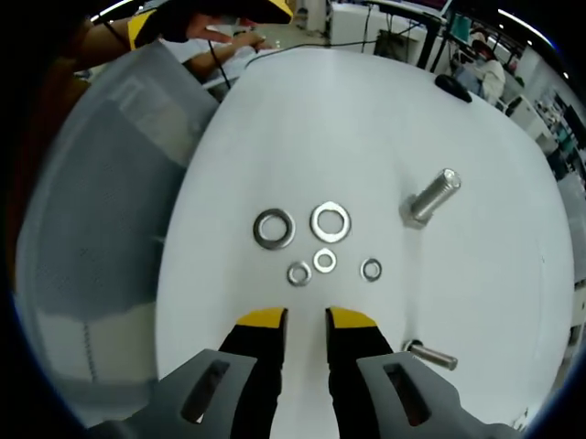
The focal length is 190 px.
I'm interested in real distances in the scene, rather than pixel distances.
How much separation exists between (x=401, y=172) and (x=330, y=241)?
0.357ft

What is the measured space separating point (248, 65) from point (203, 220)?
337 mm

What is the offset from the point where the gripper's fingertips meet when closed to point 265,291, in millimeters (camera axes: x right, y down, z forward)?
(-31, -8, 18)

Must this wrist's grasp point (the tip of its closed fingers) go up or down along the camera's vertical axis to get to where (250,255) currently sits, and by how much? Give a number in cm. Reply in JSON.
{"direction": "up", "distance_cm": 3.5}

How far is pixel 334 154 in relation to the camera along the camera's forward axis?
7.40 inches

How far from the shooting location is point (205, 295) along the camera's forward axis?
143 mm

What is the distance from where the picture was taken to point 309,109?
0.216 metres

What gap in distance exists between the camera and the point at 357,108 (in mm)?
217

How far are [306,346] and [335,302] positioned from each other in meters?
0.042

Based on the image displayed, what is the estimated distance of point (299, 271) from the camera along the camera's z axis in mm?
149

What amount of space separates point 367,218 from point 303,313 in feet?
0.314

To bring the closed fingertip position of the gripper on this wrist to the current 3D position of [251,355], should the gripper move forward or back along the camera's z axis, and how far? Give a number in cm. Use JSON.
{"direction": "back", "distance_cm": 6.0}

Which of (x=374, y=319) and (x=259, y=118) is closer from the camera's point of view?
(x=374, y=319)

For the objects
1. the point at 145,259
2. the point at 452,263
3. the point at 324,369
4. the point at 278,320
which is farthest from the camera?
the point at 145,259

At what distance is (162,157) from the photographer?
0.185 metres

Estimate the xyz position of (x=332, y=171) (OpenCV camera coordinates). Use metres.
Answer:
(0.032, -0.049, 0.180)

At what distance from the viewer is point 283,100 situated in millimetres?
226

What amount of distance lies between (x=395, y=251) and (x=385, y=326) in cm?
6.4

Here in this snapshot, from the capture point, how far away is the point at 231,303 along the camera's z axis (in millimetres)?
141

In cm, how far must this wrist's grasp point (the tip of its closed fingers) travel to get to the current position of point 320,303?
1.9

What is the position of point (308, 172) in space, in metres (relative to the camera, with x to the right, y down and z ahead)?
(0.008, -0.048, 0.180)

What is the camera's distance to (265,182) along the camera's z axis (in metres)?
0.178

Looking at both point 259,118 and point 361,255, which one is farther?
point 259,118

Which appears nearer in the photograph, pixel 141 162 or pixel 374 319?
pixel 374 319

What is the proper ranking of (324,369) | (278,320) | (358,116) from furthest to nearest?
(358,116) > (324,369) > (278,320)

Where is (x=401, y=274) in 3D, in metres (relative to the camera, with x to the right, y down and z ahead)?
(0.086, 0.044, 0.143)

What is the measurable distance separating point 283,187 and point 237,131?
10.3 centimetres
